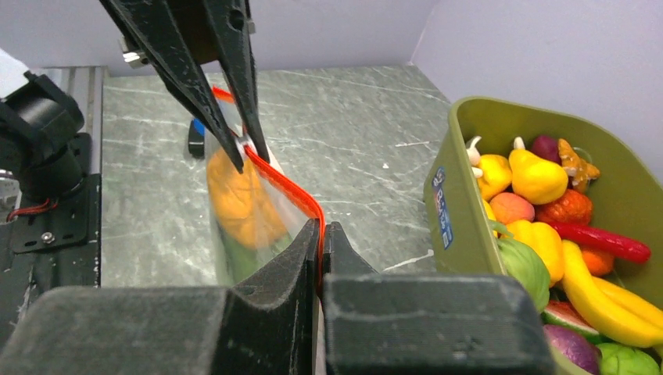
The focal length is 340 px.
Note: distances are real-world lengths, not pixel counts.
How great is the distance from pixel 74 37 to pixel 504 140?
746 mm

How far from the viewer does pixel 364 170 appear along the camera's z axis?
1.923 feet

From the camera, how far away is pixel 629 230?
451 millimetres

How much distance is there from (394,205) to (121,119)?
467 millimetres

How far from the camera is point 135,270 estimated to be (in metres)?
0.40

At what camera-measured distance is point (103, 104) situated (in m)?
0.57

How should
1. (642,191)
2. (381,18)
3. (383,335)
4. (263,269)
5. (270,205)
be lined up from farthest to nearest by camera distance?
(381,18) > (642,191) > (270,205) > (263,269) > (383,335)

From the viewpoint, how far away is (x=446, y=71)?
0.81 m

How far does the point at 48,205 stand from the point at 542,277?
0.58 m

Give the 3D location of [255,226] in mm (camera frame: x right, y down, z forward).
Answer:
(-49, 24, 201)

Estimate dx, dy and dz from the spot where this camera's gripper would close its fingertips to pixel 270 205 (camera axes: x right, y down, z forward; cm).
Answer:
(-3.1, -0.8, 3.7)

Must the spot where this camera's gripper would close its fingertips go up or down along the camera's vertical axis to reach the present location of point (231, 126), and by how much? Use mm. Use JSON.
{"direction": "up", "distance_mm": 53}

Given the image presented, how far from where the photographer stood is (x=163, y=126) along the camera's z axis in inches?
22.13

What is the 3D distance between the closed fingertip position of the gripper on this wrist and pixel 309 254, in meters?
0.05

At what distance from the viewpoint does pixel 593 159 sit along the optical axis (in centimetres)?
51.3

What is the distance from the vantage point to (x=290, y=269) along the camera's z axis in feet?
0.29

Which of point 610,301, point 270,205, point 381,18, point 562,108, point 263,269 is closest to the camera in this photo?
point 263,269

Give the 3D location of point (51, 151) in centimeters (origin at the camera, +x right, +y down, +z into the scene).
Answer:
(-31.0, -3.8, 36.4)

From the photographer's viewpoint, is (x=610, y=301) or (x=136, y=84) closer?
(x=610, y=301)

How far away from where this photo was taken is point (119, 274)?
390 millimetres

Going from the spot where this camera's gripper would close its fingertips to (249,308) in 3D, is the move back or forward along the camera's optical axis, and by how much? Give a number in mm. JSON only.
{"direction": "back", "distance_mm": 109}

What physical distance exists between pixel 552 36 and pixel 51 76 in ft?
2.85

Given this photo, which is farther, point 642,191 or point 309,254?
point 642,191

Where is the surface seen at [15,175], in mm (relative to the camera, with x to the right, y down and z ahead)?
(-366, -12, 381)

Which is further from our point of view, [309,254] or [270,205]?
[270,205]

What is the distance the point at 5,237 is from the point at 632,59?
84.2cm

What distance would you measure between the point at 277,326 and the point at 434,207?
45.6 cm
